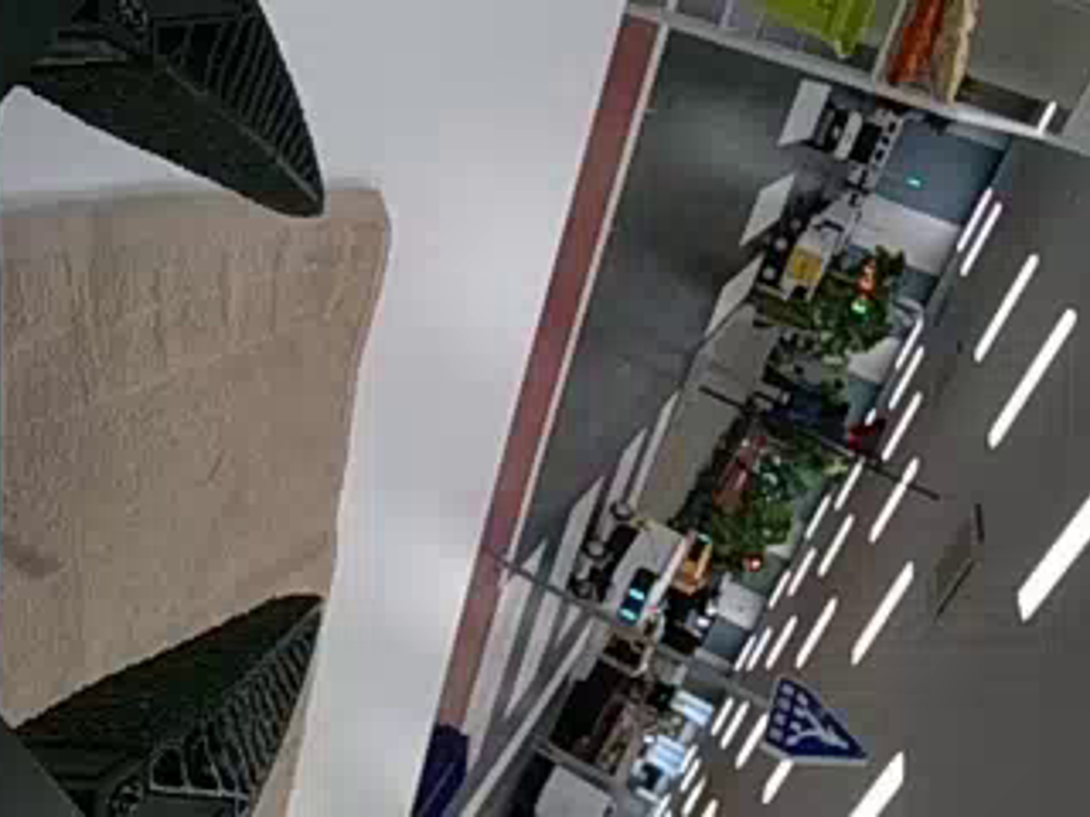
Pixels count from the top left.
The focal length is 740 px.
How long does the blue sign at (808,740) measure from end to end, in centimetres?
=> 46.7
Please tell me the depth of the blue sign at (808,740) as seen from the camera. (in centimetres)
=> 337.7
